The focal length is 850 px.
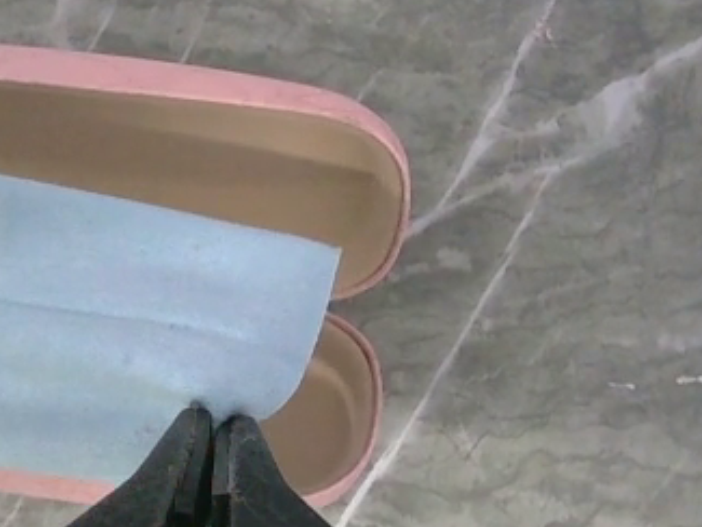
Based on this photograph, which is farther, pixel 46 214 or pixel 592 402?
pixel 592 402

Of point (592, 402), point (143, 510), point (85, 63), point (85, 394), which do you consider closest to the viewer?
point (143, 510)

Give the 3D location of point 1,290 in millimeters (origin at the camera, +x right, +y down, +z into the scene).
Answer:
(-67, 5, 157)

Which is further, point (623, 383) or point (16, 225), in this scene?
point (623, 383)

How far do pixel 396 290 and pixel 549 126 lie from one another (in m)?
0.056

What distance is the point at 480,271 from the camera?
0.224m

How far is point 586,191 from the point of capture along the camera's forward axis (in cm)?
22.5

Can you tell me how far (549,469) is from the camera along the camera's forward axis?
22.3cm

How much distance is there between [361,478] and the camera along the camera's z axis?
0.221 m

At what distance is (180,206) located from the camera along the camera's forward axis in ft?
0.657

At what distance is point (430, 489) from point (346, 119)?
0.102m

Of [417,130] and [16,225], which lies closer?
[16,225]

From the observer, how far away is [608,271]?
0.224 metres

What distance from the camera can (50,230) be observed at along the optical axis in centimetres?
15.8

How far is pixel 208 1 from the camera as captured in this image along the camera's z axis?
8.80 inches

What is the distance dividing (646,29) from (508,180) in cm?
5.0

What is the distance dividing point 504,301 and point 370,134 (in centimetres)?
6.9

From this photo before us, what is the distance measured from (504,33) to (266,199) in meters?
0.077

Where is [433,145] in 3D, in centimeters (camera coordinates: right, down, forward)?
(2.0, -3.0, 22.4)

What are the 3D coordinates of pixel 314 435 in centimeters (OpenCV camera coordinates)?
(-0.8, 3.8, 18.7)

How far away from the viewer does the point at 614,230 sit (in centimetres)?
22.5

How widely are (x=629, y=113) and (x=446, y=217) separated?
52mm

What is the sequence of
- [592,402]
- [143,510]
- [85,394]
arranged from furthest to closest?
[592,402], [85,394], [143,510]
